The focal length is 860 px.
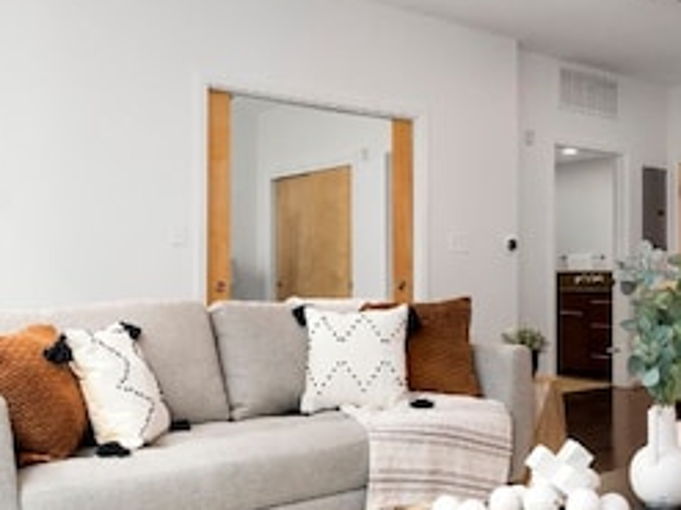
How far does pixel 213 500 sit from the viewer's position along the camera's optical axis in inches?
110

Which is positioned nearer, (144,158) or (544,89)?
(144,158)

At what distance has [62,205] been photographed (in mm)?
4464

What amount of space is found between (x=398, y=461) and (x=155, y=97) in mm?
2583

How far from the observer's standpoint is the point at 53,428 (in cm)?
278

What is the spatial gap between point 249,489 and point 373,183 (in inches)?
142

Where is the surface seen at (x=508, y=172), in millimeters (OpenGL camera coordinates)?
(1288, 628, -6366)

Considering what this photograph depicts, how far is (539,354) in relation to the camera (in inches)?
242

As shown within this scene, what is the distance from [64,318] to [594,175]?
243 inches

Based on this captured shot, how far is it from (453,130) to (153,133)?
223cm

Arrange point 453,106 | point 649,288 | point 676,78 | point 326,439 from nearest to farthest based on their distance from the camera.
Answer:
1. point 649,288
2. point 326,439
3. point 453,106
4. point 676,78

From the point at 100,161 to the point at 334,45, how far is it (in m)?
1.71

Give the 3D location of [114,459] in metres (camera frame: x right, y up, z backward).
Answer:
(-0.70, -0.64, -2.78)

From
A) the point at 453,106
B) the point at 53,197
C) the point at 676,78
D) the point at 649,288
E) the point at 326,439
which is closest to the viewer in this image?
the point at 649,288

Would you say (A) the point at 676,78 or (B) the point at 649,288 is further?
(A) the point at 676,78

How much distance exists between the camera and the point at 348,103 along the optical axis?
18.1 feet

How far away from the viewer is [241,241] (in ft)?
20.2

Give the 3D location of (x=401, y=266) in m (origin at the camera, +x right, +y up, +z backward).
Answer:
(0.44, -0.07, -5.92)

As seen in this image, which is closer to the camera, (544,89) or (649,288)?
(649,288)

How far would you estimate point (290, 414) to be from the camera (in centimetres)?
354

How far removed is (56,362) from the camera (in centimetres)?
292

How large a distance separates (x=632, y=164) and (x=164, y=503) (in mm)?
6121

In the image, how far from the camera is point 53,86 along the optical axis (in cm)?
445
